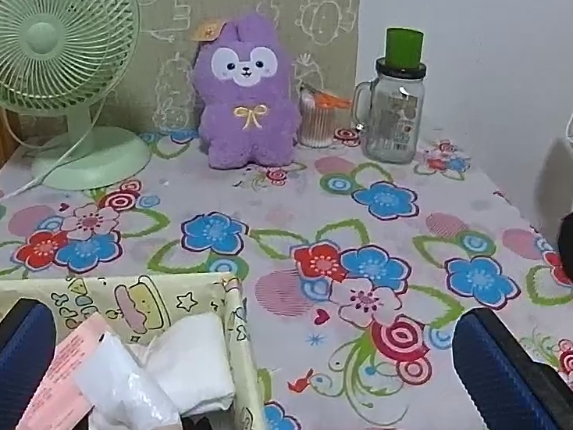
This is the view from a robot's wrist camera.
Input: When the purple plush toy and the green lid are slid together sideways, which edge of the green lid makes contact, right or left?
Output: Left.
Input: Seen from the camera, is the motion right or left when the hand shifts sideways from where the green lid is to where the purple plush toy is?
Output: Left.
